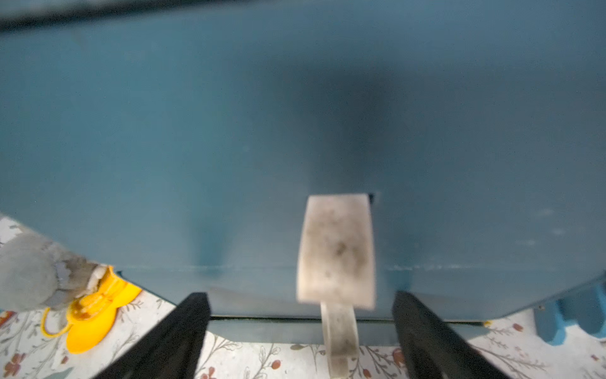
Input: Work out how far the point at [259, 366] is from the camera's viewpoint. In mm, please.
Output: 184
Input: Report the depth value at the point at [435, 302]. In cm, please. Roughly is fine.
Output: 10
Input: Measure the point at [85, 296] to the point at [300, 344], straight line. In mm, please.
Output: 237
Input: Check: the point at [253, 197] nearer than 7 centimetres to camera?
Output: Yes
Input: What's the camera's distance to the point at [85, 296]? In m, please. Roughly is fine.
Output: 0.23
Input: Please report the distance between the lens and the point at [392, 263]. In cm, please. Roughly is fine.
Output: 7
